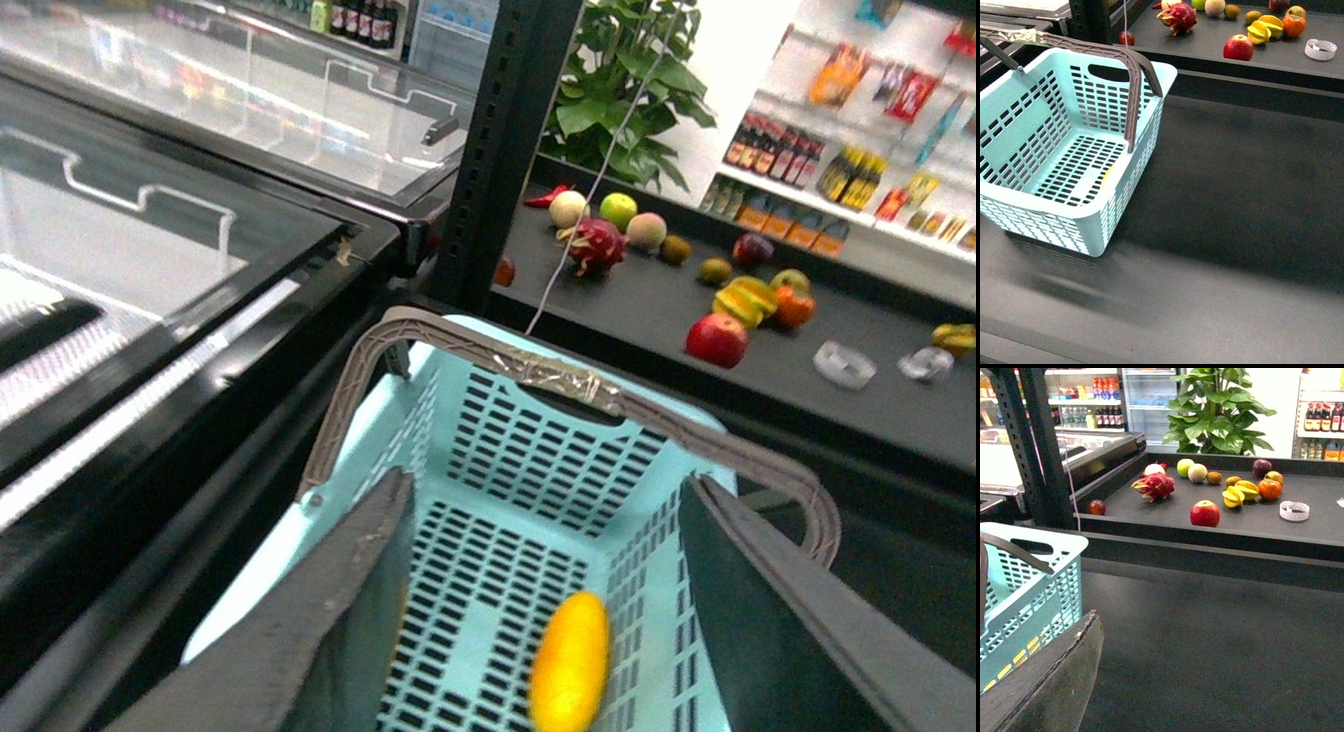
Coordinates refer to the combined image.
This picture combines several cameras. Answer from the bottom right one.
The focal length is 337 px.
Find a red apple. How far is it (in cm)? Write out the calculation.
Location: (1205, 512)
Opposite edges: (1190, 513), (1220, 513)
Size in the image = 1220 - 1190 = 30 px
Real size ~ 9.7 cm
Depth = focal length * real size / size in the image = 337 * 9.7 / 30 = 109.0 cm
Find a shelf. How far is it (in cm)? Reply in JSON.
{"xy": [1315, 525], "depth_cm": 108.6}
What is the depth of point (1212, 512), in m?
1.063
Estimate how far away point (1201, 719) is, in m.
0.522
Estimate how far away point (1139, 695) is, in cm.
56.0
